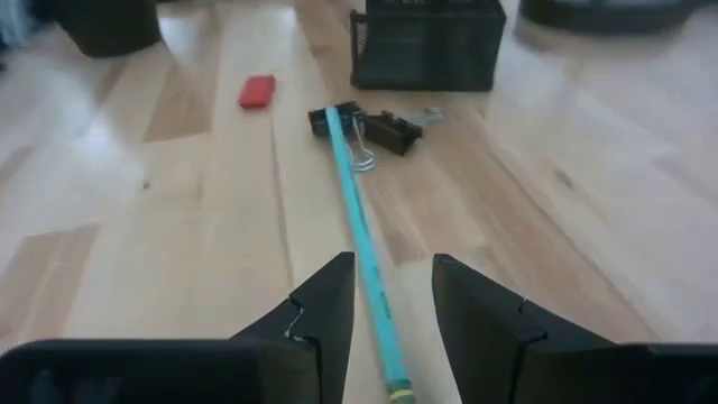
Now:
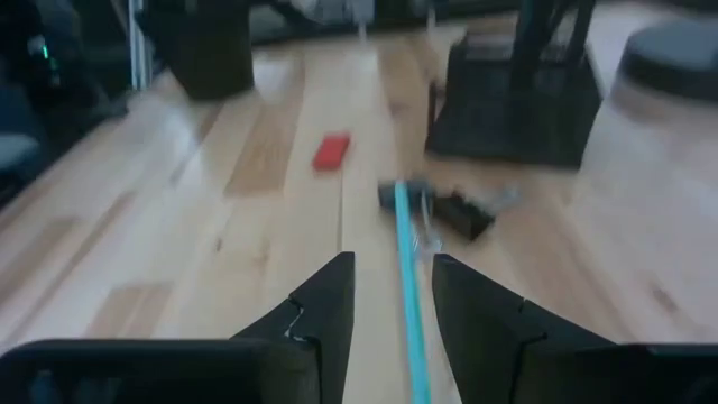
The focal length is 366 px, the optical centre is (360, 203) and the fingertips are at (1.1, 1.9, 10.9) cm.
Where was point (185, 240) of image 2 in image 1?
[105, 186]
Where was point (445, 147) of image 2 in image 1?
[370, 79]
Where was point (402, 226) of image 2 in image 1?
[337, 144]
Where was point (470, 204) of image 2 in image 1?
[399, 121]
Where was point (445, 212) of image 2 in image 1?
[376, 132]
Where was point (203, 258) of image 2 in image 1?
[129, 200]
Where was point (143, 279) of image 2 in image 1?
[61, 225]
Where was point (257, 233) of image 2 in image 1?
[189, 170]
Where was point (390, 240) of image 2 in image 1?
[326, 159]
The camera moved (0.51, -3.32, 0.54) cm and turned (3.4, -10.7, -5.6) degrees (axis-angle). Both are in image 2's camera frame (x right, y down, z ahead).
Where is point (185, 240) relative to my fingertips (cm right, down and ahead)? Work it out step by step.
Same point in image 1: (105, 186)
Lens distortion: small
With the camera's turn undone = (105, 186) rotated by (-3.4, 10.7, 5.6) degrees = (198, 189)
Disparity in y = 189 - 240 = -51 px
Pixels from centre = 189 - 203 = -14 px
Depth = (focal length * move down - pixels from centre * move ahead) / disparity = (366 * (-3.32) - (-14) * 0.54) / (-51) = (-1215.12 - (-7.56)) / (-51) = -1207.56 / (-51) = 23.7 cm
Right of the camera = (x - centre x) * depth / focal length = (185 - 360) * 23.7 / 366 = -11.3 cm
Down from the camera = (y - centre y) * depth / focal length = (240 - 203) * 23.7 / 366 = 2.4 cm
From the fingertips = (right, down, depth) - fingertips = (-11.3, 2.4, 23.7) - (1.1, 1.9, 10.9) = (-12.4, 0.5, 12.8) cm
Between the fingers? no
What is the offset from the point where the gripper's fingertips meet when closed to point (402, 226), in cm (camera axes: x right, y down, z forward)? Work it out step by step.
Same point in image 1: (337, 144)
Lens distortion: small
With the camera's turn undone = (337, 144) rotated by (-3.4, 10.7, 5.6) degrees = (410, 167)
Disparity in y = 167 - 226 = -59 px
Pixels from centre = 167 - 203 = -36 px
Depth = (focal length * move down - pixels from centre * move ahead) / disparity = (366 * (-3.32) - (-36) * 0.54) / (-59) = (-1215.12 - (-19.44)) / (-59) = -1195.68 / (-59) = 20.3 cm
Right of the camera = (x - centre x) * depth / focal length = (402 - 360) * 20.3 / 366 = 2.3 cm
Down from the camera = (y - centre y) * depth / focal length = (226 - 203) * 20.3 / 366 = 1.3 cm
From the fingertips = (right, down, depth) - fingertips = (2.3, 1.3, 20.3) - (1.1, 1.9, 10.9) = (1.2, -0.6, 9.4) cm
Between the fingers? no
